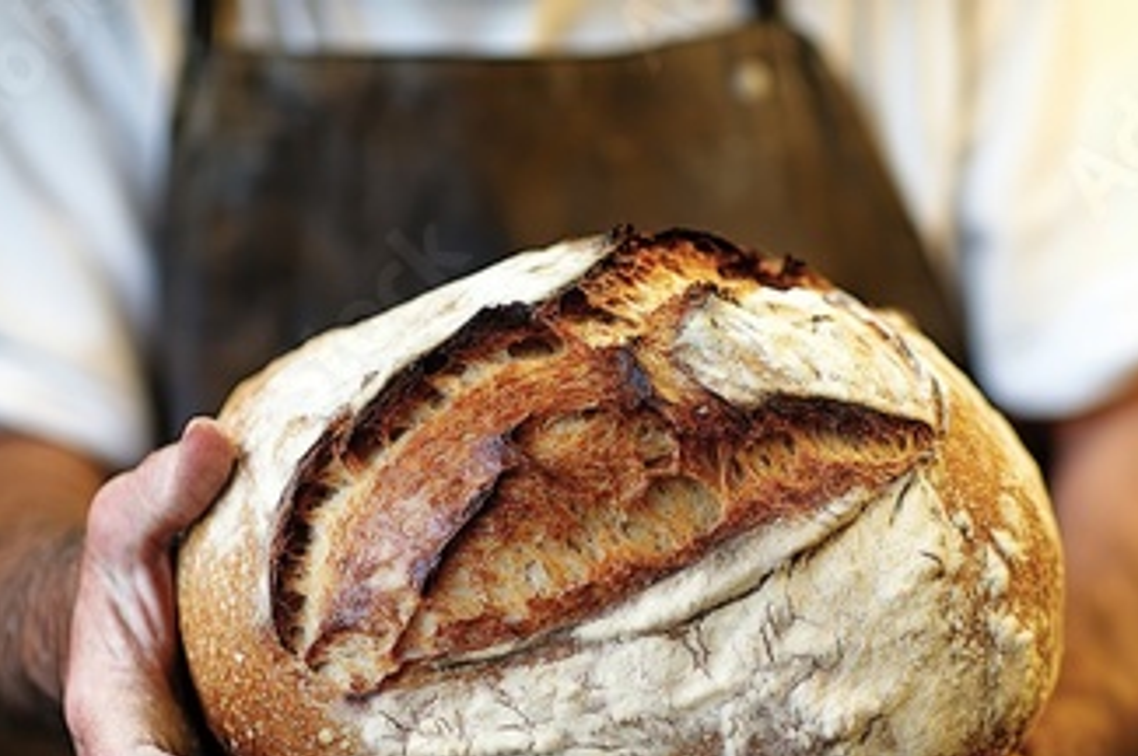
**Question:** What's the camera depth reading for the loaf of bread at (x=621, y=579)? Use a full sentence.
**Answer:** The loaf of bread at (x=621, y=579) has a depth from the camera of 88.3cm.

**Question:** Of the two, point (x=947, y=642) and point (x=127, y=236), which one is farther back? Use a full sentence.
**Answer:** Comparing point (x=947, y=642) with point (x=127, y=236), the object at greater depth is point (x=127, y=236).

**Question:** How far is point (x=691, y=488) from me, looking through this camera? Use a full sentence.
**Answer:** The distance from the camera to point (x=691, y=488) is 89.0cm.

